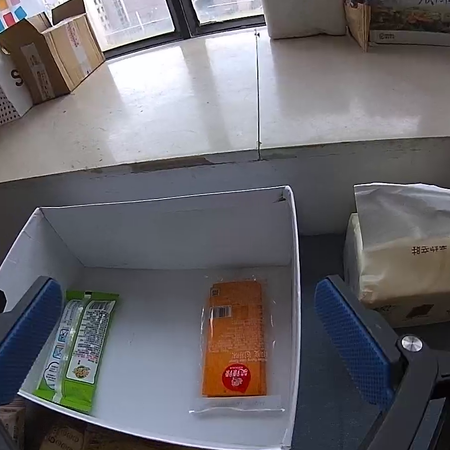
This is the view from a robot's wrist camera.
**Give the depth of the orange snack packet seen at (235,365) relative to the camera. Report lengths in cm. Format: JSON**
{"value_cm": 24.8}

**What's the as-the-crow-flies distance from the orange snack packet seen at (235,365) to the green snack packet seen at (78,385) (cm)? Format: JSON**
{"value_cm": 16.5}

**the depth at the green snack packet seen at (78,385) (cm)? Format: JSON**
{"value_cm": 26.2}

